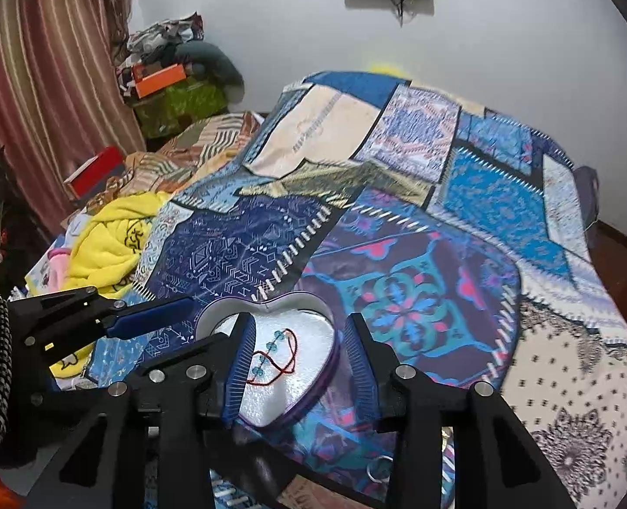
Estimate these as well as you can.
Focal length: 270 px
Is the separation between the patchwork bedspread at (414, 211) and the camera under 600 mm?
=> Yes
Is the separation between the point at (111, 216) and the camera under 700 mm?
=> Yes
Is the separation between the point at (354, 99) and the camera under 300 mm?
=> No
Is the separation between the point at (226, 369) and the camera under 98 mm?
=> Yes
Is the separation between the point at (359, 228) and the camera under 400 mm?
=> Yes
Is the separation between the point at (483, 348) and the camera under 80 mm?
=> No
